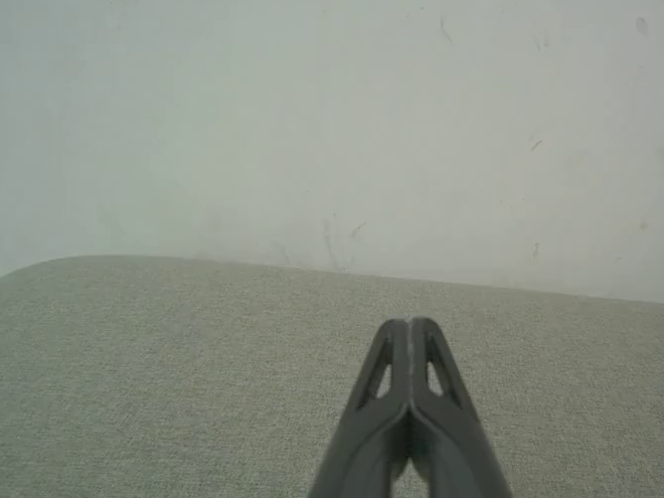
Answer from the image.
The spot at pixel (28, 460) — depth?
28.0 cm

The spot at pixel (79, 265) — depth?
53.8 cm

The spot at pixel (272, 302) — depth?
43.4 cm

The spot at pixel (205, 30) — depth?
58.3 cm

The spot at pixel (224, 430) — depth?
28.9 cm

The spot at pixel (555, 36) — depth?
50.4 cm

